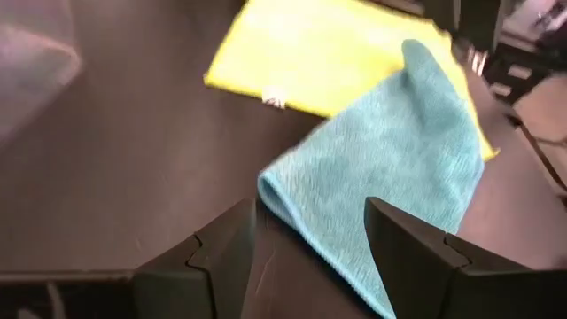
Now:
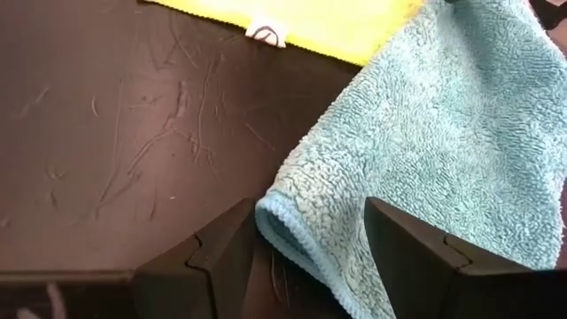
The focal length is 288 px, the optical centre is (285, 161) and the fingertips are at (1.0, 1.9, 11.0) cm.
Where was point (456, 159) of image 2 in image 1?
[393, 174]
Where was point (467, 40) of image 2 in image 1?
[410, 102]
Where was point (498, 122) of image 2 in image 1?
[424, 150]
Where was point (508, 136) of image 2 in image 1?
[430, 159]
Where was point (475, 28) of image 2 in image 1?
[413, 95]
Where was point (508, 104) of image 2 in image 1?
[434, 140]
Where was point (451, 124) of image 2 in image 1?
[392, 154]
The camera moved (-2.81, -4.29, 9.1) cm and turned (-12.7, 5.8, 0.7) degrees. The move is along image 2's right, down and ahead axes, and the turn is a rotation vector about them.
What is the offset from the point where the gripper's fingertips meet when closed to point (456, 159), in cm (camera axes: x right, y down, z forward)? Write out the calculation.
Same point in image 1: (393, 174)
Lens distortion: small
With the camera's turn undone = (393, 174) rotated by (12.7, -5.8, -0.7) degrees = (362, 109)
Parallax in x = 362 − 456 = -94 px
Pixels from centre = 362 − 285 = 77 px
Depth = (focal length × move right − pixels from centre × move ahead) ÷ parallax = (288 × (-2.81) − 77 × 9.1) ÷ (-94) = (-809.28 − 700.7) ÷ (-94) = -1509.98 ÷ (-94) = 16.1 cm
Right of the camera = (x − centre x) × depth ÷ focal length = (456 − 285) × 16.1 ÷ 288 = 9.6 cm
Down from the camera = (y − centre y) × depth ÷ focal length = (159 − 161) × 16.1 ÷ 288 = -0.1 cm
Offset = (right, down, depth) − fingertips = (9.6, -0.1, 16.1) − (1.0, 1.9, 11.0) = (8.6, -2.0, 5.1) cm
If I closed now, would that point be between the fingertips? no
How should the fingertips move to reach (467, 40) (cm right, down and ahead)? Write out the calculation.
Same point in image 1: (410, 102)
Lens distortion: small
With the camera's turn undone = (410, 102) rotated by (12.7, -5.8, -0.7) degrees = (383, 33)
Parallax in x = 383 − 467 = -84 px
Pixels from centre = 383 − 285 = 98 px
Depth = (focal length × move right − pixels from centre × move ahead) ÷ parallax = (288 × (-2.81) − 98 × 9.1) ÷ (-84) = (-809.28 − 891.8) ÷ (-84) = -1701.08 ÷ (-84) = 20.3 cm
Right of the camera ≈ 13.0 cm
Down from the camera ≈ -8.7 cm
Offset = (right, down, depth) − fingertips = (13.0, -8.7, 20.3) − (1.0, 1.9, 11.0) = (12.0, -10.6, 9.3) cm
If I closed now, would that point be between the fingertips? no
